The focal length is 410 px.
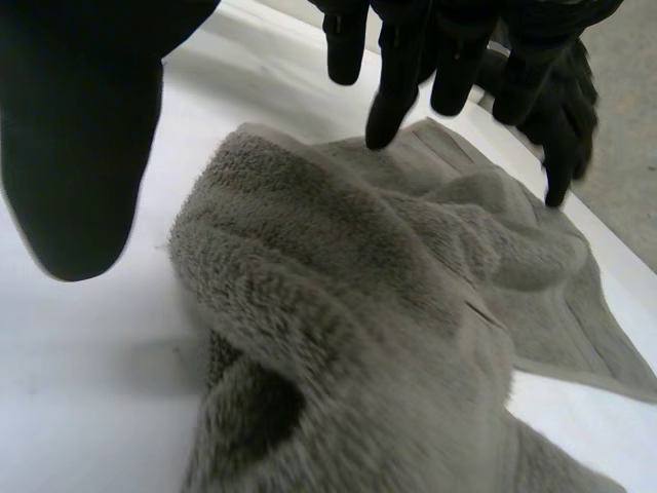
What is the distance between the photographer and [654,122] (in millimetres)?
610

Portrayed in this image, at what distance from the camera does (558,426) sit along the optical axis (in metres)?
0.237

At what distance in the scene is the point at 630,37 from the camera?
2.134 ft

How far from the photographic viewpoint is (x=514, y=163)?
637 mm

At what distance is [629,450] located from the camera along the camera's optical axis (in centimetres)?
25.2

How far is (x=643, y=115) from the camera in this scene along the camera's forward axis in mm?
624

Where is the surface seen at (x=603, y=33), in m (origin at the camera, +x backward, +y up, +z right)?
(-0.687, 0.360, 0.477)

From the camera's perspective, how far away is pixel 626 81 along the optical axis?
25.52 inches

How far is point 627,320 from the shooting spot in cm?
39.7

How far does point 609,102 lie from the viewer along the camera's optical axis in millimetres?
666

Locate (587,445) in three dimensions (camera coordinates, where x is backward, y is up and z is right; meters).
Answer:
(-0.239, -0.120, 0.157)

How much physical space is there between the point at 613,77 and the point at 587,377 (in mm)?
646

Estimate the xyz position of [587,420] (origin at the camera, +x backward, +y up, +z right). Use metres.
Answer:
(-0.254, -0.112, 0.166)
